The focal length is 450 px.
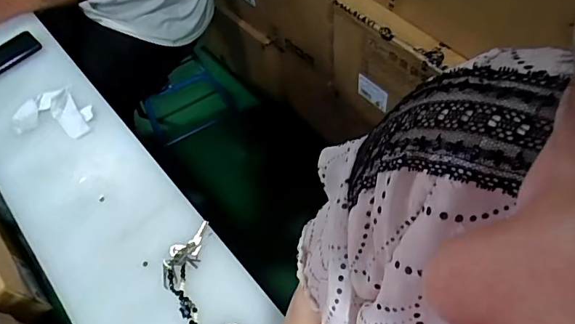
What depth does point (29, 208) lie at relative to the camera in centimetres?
76.5

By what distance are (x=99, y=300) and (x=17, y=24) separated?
70.6 centimetres

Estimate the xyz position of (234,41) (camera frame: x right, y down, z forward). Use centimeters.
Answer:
(-18.2, -41.5, 156.1)

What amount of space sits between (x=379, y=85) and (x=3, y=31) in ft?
2.772

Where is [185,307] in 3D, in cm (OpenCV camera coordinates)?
(-14.7, 21.0, 64.1)

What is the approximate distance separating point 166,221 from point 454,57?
592 millimetres

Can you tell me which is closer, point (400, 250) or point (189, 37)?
point (400, 250)

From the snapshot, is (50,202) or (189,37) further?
(189,37)

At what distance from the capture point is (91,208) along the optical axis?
761 mm

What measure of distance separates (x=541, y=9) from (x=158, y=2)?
38.33 inches

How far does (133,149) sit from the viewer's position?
80.7 centimetres

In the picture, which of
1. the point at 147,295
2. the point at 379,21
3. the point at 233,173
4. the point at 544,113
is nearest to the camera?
the point at 544,113

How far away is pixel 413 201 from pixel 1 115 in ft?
3.004

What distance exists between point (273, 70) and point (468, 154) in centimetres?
134.4

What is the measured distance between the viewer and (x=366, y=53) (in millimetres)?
957

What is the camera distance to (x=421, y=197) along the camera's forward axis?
0.630 feet

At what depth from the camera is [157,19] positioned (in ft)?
3.882

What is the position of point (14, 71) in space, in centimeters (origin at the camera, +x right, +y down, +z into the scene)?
(-56.5, -18.7, 95.0)

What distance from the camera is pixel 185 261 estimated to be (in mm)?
680

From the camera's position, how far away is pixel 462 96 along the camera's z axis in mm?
187

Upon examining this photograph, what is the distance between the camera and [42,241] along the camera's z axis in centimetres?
72.7

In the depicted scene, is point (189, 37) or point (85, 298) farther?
point (189, 37)

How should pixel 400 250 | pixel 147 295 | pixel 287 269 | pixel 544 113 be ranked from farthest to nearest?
pixel 287 269 > pixel 147 295 > pixel 400 250 > pixel 544 113
